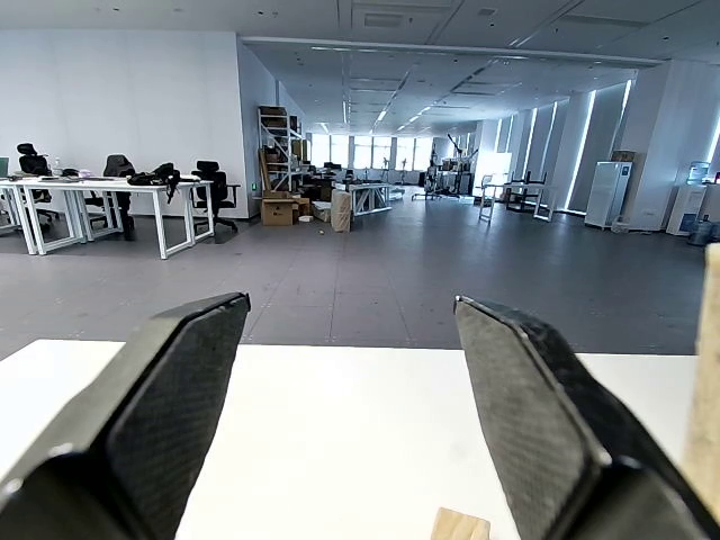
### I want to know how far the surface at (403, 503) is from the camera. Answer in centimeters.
26.2 cm.

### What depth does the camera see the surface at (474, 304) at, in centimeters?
8.4 cm.

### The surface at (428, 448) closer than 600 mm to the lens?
Yep.

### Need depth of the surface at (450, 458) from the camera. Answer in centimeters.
30.5 cm.

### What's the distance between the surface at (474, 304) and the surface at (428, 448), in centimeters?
27.4 cm.

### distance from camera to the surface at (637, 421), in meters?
0.052 m.

